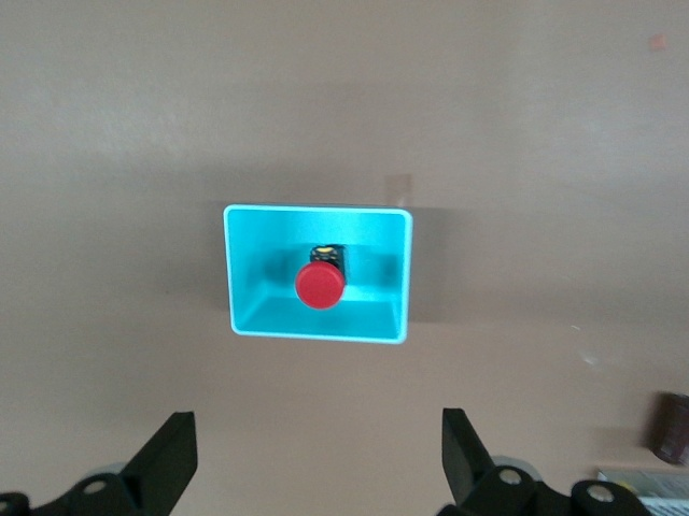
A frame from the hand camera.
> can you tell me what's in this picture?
a robot's black gripper fingers are at the bottom edge, over a plain greyish-beige surface with a bright container holding a small dark item with a round top, and a couple of things are partly visible at the lower right.
> Measure the cyan box at pixel (248, 270) to pixel (483, 98), straight line. [centimetres] Leave out the unit.
24.8
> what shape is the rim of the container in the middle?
a rounded rectangle
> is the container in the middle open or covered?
it's open at the top.
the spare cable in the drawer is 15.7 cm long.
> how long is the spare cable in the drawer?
it's 15.7 cm long.
> What distance is pixel (551, 195) from the camera at in centimetres? Leave out the unit.
36.2
> Depth estimate for the spot at pixel (321, 285), please. [centimetres] Leave out the unit.
32.1
> In terms of depth, which comes first from the camera: pixel (181, 54) or pixel (62, 328)?
pixel (181, 54)
